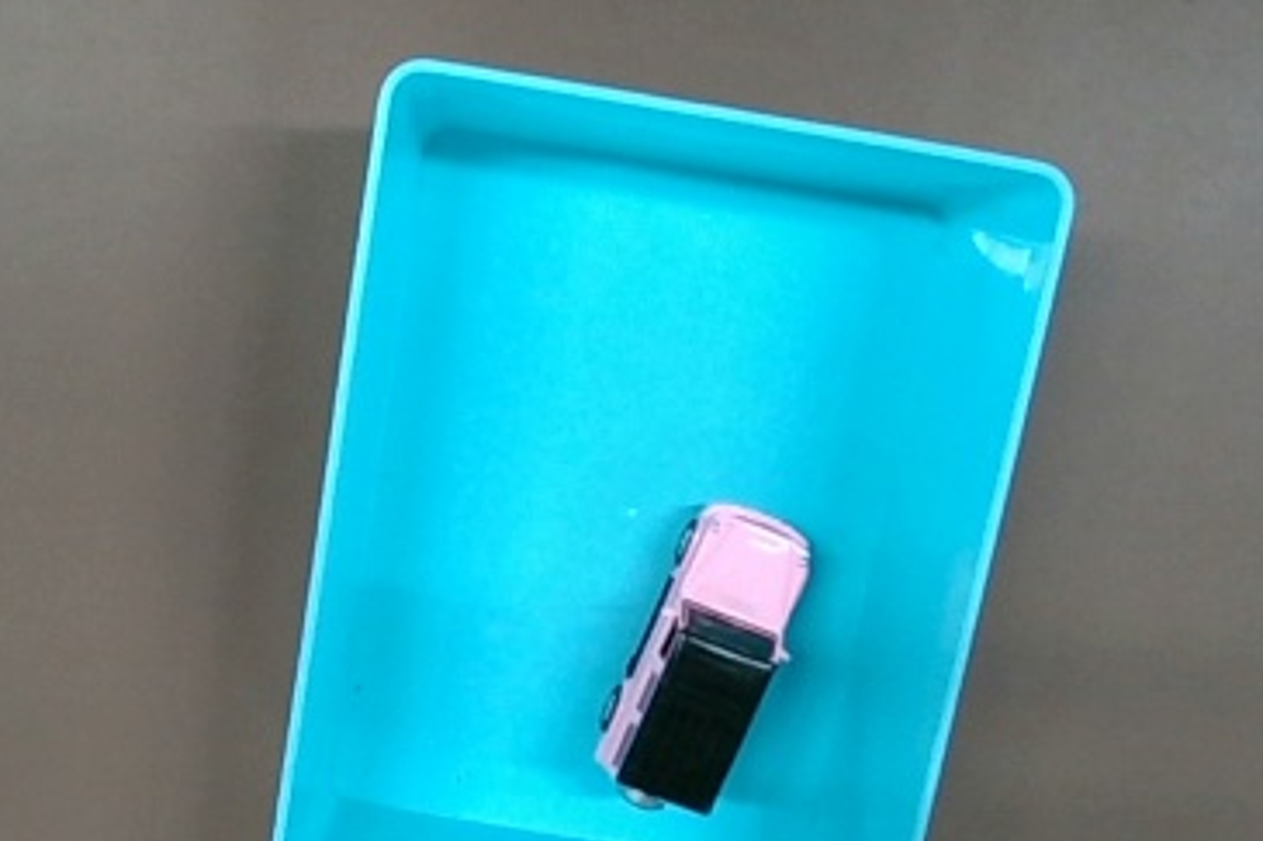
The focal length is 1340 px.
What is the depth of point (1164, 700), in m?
0.588
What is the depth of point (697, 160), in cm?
53.5
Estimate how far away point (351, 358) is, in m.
0.473
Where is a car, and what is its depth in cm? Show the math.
Pixel: (676, 718)
Endpoints: (639, 805), (771, 519)
Apparent size = √((771 − 639)² + (805 − 519)²) = 315 px
True size ≈ 12.9 cm
Depth = focal length × true size ÷ apparent size = 1340 × 12.9 ÷ 315 = 54.9 cm
